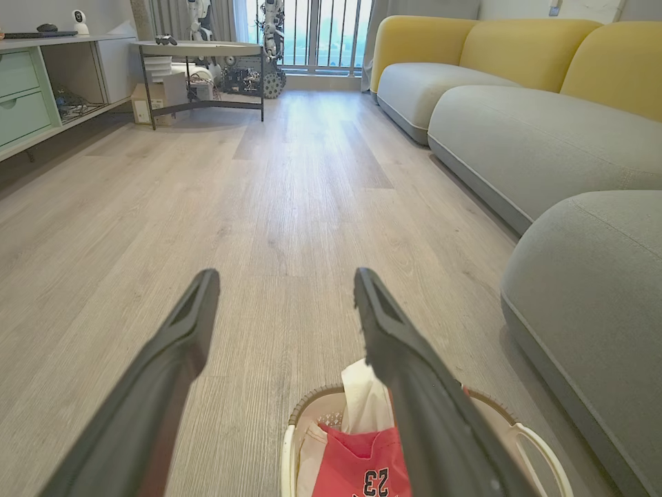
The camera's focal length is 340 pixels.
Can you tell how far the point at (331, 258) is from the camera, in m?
0.981m from the camera.
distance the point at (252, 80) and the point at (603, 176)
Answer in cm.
The distance is about 290.4cm.
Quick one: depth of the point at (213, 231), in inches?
Roughly 41.5in from the viewpoint.
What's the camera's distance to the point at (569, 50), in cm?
It's roughly 165.6cm from the lens.
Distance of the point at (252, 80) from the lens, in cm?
Close to 298.3cm.
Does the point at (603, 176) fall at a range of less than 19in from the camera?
Nope
